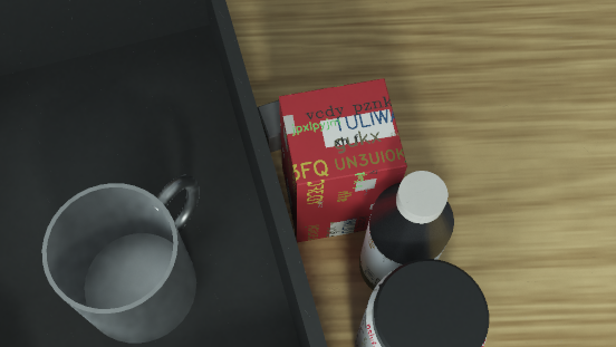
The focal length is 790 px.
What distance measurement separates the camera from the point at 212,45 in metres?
0.704

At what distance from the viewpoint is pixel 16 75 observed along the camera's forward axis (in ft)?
2.263

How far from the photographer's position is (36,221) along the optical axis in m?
0.638

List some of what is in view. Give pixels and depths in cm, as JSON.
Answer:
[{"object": "jar", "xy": [421, 329], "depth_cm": 47.4}, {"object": "box", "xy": [338, 156], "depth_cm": 52.9}]

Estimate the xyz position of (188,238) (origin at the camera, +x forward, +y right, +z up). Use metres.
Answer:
(0.634, -0.097, -0.052)

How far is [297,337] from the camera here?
0.605m

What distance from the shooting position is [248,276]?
0.623m

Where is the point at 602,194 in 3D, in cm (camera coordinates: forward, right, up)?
(65.7, 24.0, -1.8)

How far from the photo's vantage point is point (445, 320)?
18.76 inches

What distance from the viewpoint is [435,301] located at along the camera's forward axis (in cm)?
48.1

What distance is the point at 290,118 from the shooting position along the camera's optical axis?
0.539 m
